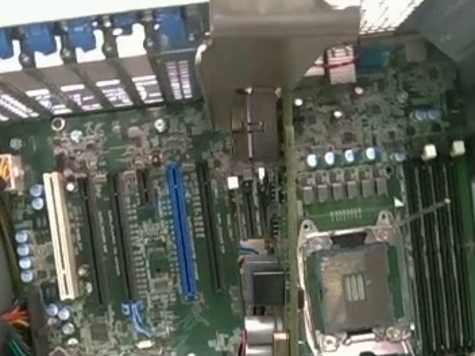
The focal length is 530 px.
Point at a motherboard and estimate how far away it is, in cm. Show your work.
Pixel: (141, 219)
Edge pixels: (45, 310), (473, 248)
Span in the image = √((473 - 45)² + (310 - 248)²) = 432 px
Actual span ≈ 30.2 cm
Distance = focal length · actual span / span in the image = 530 · 30.2 / 432 = 37.1 cm
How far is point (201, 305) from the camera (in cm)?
37.3
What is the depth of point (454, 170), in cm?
37.0
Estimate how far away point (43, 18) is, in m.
0.216
